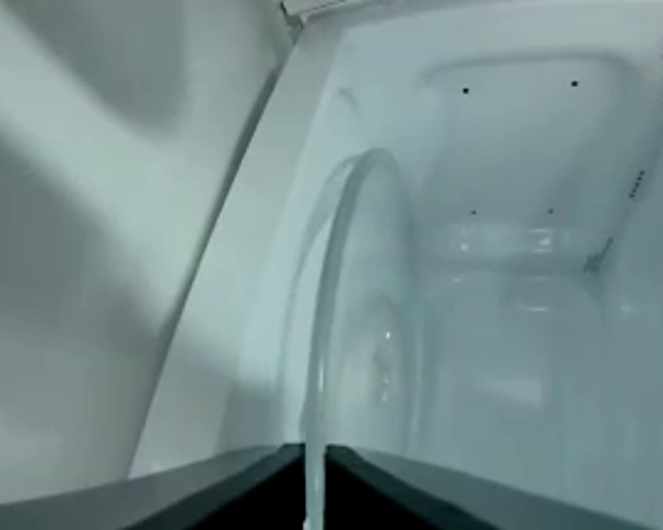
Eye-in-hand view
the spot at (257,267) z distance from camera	12 centimeters
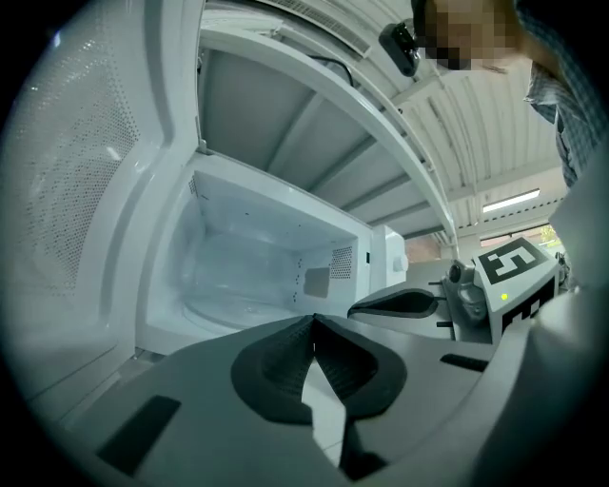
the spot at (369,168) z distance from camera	32 centimeters
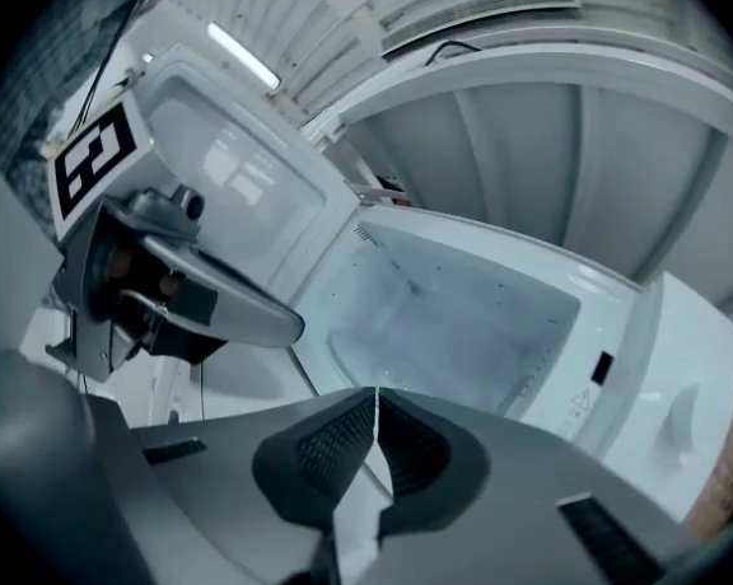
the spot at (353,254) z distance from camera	30 centimeters
